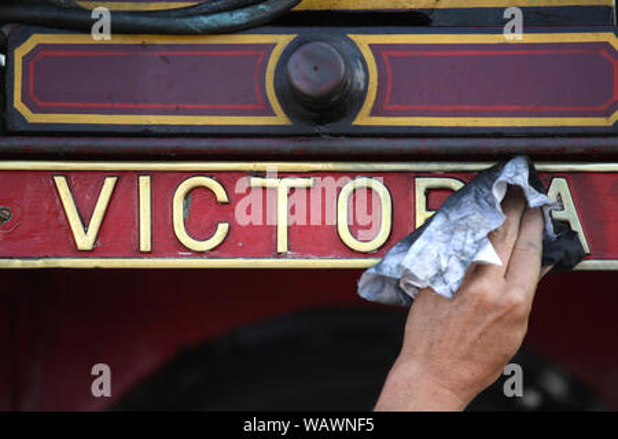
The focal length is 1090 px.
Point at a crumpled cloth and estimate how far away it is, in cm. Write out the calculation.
Pixel: (466, 239)
Edge pixels: (359, 291), (548, 198)
Apparent size = √((548 - 359)² + (291 - 198)²) = 211 px
Physical size ≈ 17.0 cm
Distance from the camera = focal length · physical size / apparent size = 1090 · 17.0 / 211 = 87.8 cm
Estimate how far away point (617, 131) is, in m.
0.945
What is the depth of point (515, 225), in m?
0.879
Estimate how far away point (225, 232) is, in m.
0.941
